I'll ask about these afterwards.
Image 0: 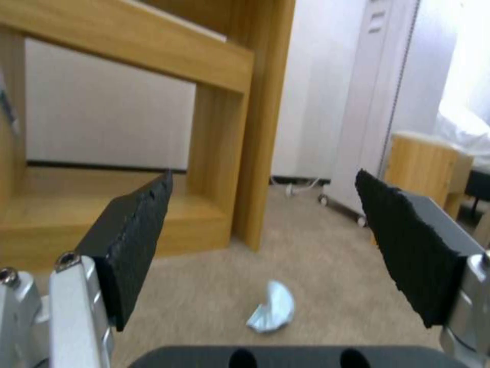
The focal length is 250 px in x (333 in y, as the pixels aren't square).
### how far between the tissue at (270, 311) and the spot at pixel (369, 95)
Just about 1.19 metres.

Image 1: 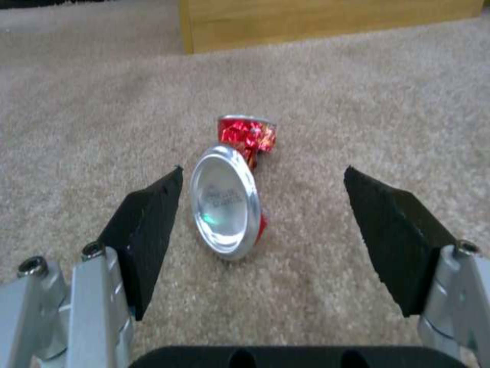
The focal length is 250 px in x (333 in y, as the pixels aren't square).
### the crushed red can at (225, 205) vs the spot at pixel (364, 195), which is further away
The crushed red can at (225, 205), it's more distant.

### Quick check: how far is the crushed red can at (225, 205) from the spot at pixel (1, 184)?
I'd say 0.24 metres.

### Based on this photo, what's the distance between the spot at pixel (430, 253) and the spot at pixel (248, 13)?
~0.42 metres

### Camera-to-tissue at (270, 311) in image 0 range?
Close to 0.56 metres.

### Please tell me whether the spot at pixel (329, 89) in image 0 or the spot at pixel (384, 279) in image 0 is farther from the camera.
That's the spot at pixel (329, 89) in image 0.

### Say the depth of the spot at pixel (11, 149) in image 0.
Close to 0.58 metres.

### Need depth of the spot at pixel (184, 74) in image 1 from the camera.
Roughly 0.38 metres.

